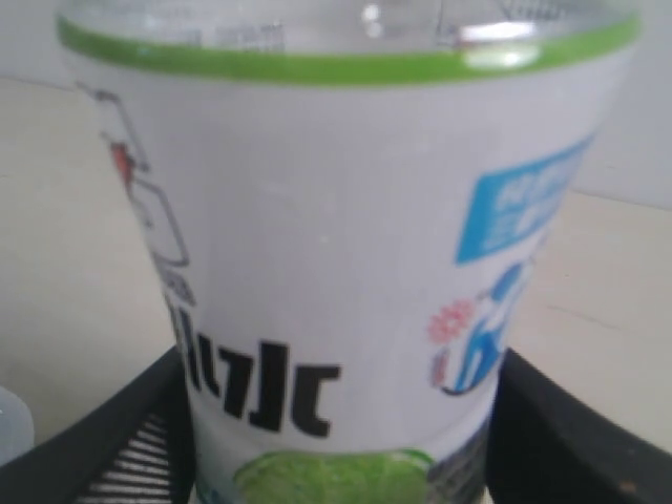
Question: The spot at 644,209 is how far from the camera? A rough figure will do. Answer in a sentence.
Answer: From where the picture was taken, the spot at 644,209 is about 36 centimeters away.

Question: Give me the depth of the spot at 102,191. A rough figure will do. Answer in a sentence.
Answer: The camera sees the spot at 102,191 at a depth of 36 centimeters.

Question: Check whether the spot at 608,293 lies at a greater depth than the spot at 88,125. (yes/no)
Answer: No.

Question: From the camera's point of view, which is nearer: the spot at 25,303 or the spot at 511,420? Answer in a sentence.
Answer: From the camera's viewpoint, the closer of the spot at 25,303 and the spot at 511,420 is the spot at 511,420.

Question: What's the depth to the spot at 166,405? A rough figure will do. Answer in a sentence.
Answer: The range from the camera to the spot at 166,405 is 9 centimeters.

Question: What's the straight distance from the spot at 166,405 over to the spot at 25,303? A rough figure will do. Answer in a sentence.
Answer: In the real scene, the spot at 166,405 and the spot at 25,303 are separated by 22 centimeters, point to point.

